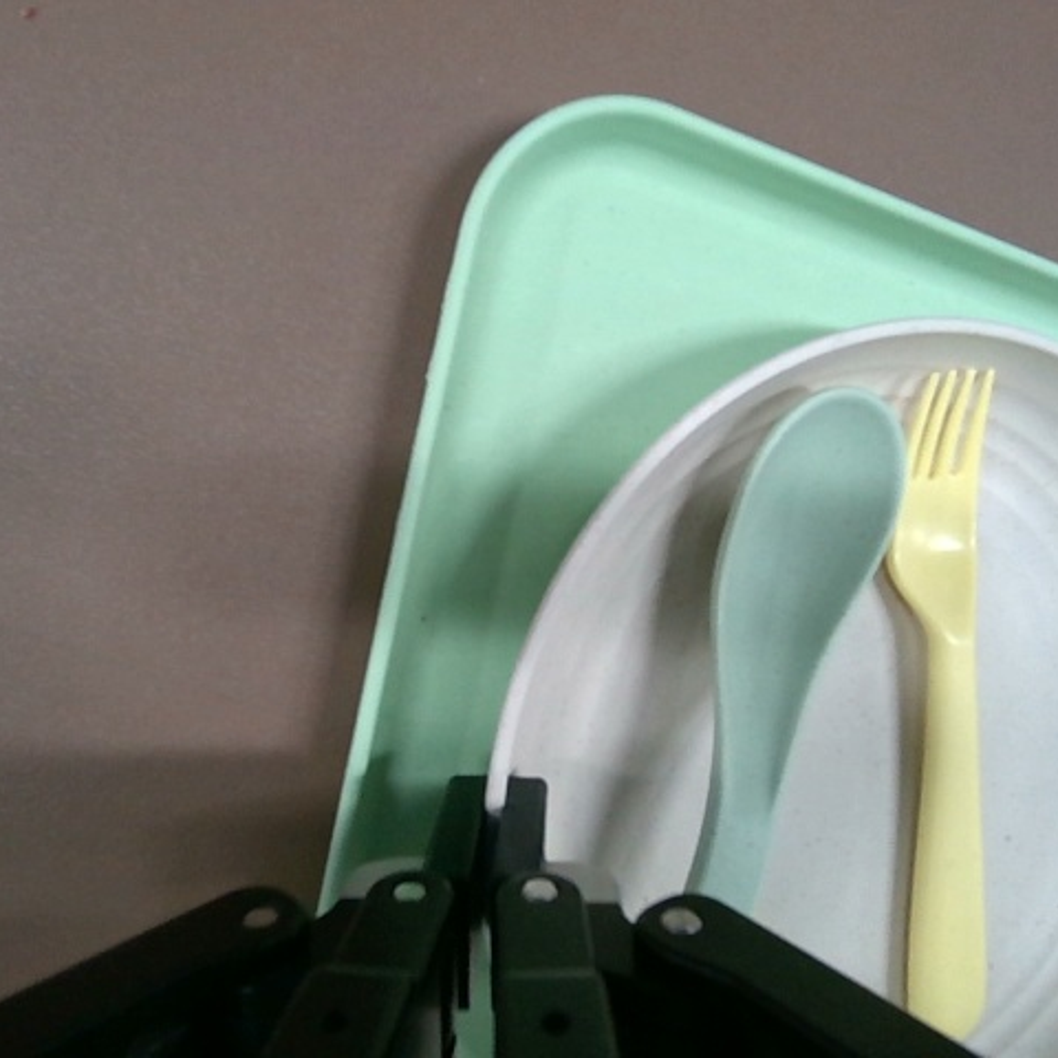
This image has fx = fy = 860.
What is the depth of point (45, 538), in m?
0.147
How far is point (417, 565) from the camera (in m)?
0.163
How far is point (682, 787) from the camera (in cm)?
16.6
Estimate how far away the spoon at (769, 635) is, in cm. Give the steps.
True size ≈ 8.2 cm
Edges: (705, 806), (861, 391)
Size in the image = √((861 − 705)² + (806 − 391)²) = 443 px
Distance = focal length × true size ÷ size in the image = 860 × 8.2 ÷ 443 = 15.9 cm
